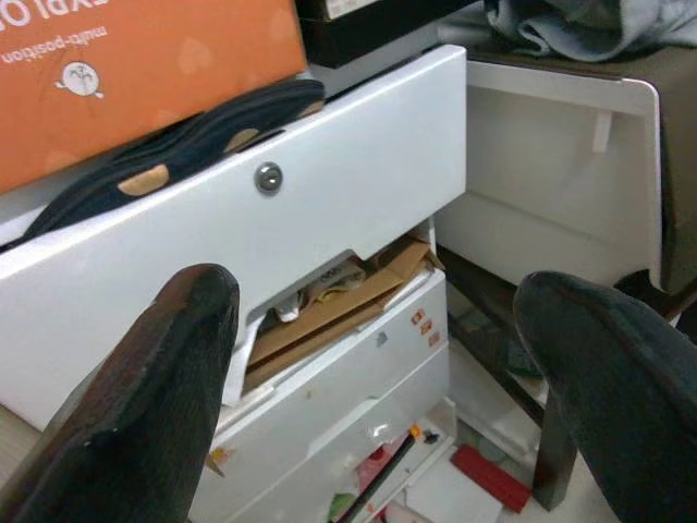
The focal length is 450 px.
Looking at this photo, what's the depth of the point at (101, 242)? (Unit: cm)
It's 25.8 cm away.
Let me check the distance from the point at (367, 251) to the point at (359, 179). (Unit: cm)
roughly 7.9 cm
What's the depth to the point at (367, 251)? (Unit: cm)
About 42.0 cm.
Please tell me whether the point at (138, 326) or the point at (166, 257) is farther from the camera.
It's the point at (166, 257).
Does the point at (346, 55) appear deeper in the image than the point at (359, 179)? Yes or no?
No.
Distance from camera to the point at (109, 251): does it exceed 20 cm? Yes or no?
Yes.
